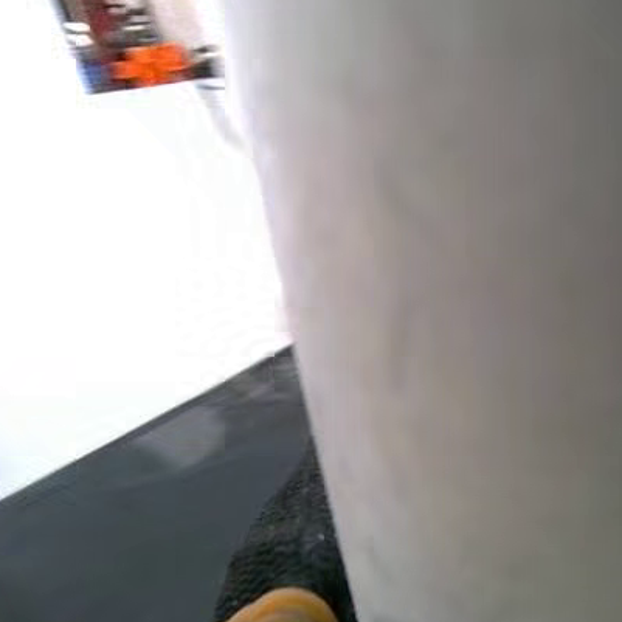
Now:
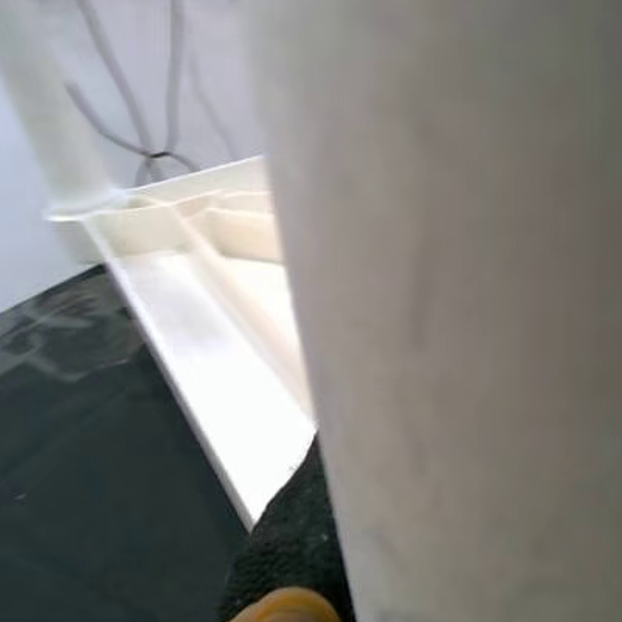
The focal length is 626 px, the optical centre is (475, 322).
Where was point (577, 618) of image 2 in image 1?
out of view
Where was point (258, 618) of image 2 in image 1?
on the gripper
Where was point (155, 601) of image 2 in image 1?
out of view
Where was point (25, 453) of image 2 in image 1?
hidden
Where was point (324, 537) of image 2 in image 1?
on the gripper
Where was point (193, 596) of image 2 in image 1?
out of view
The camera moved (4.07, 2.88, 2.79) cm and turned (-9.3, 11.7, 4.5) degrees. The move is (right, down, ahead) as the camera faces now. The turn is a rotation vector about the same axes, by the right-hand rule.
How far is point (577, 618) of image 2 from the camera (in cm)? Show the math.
In image 1: out of view, so can't triangulate
Depth by eye ~ 6.2 cm
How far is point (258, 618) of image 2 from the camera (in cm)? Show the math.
In image 1: it moves with the camera, so can't triangulate
Depth by eye ~ 6.3 cm
